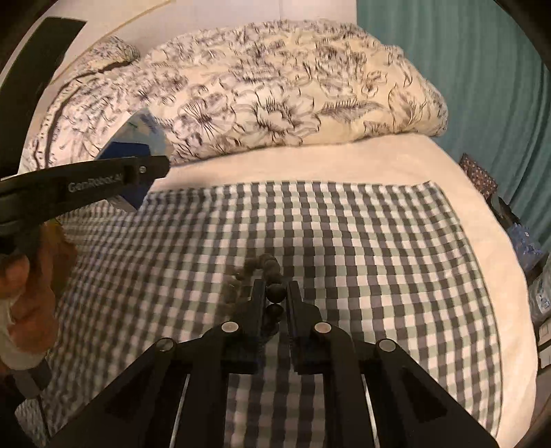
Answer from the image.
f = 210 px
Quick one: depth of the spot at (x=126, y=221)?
Depth: 0.259 meters.
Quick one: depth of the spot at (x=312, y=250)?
Depth: 0.196 meters.
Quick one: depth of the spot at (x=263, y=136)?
Depth: 0.314 meters.
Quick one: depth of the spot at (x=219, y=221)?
Depth: 0.237 meters.
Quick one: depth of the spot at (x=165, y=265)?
Depth: 0.206 meters.
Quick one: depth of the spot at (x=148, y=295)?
Depth: 0.184 meters.
